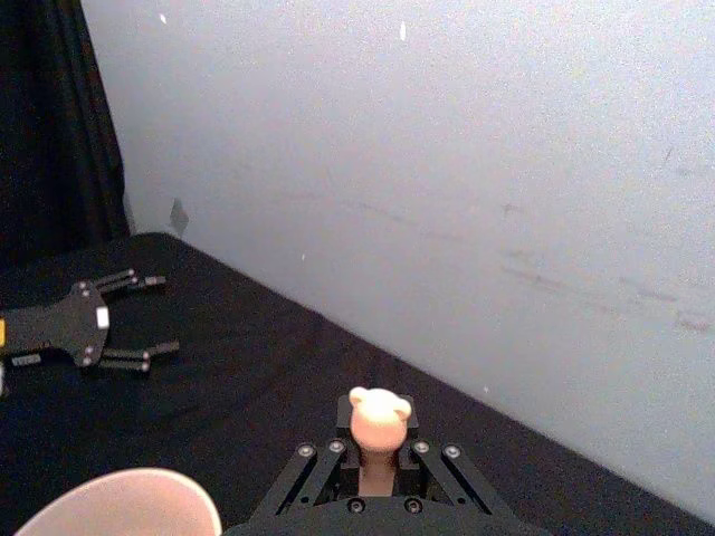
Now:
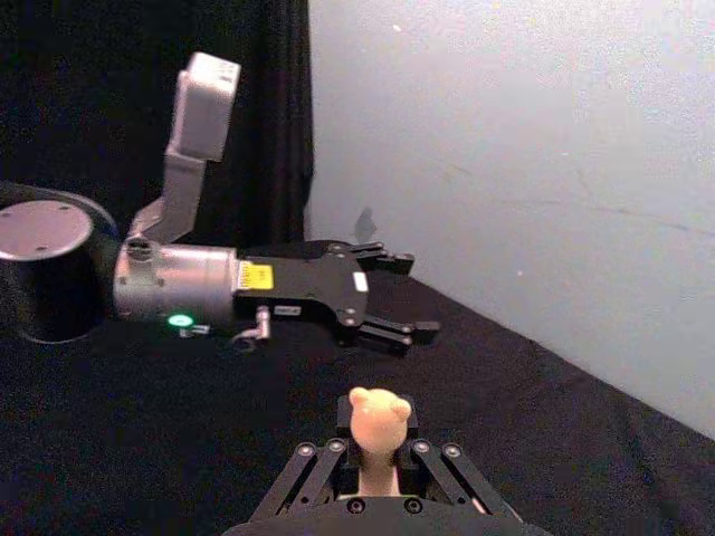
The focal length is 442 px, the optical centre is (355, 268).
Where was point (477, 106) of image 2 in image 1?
[244, 106]
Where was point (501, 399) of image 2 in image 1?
[278, 378]
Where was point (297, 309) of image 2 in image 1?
[37, 357]
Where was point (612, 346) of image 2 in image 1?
[373, 314]
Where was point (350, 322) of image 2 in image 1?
[86, 361]
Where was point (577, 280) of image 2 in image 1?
[341, 262]
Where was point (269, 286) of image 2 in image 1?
[2, 342]
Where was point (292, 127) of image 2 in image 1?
[86, 119]
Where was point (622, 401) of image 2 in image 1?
[379, 358]
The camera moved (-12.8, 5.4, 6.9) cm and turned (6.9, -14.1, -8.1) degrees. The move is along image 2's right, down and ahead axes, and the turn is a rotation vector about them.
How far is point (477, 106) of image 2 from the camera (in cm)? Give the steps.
Same point in image 1: (244, 106)
Lens distortion: small
With the camera's turn undone = (244, 106) rotated by (-6.9, 14.1, 8.1) degrees = (375, 162)
Parallax in x = 375 - 477 = -102 px
Pixels from centre = 375 - 355 = 20 px
Depth = (focal length * move right - pixels from centre * move ahead) / parallax = (442 * (-12.8) - 20 * 6.9) / (-102) = (-5657.6 - 138) / (-102) = -5795.6 / (-102) = 56.8 cm
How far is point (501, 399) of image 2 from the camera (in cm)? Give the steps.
Same point in image 1: (278, 378)
Lens distortion: small
With the camera's turn undone = (278, 378) rotated by (-6.9, 14.1, 8.1) degrees = (368, 430)
Parallax in x = 368 - 501 = -133 px
Pixels from centre = 368 - 355 = 13 px
Depth = (focal length * move right - pixels from centre * move ahead) / parallax = (442 * (-12.8) - 13 * 6.9) / (-133) = (-5657.6 - 89.7) / (-133) = -5747.3 / (-133) = 43.2 cm
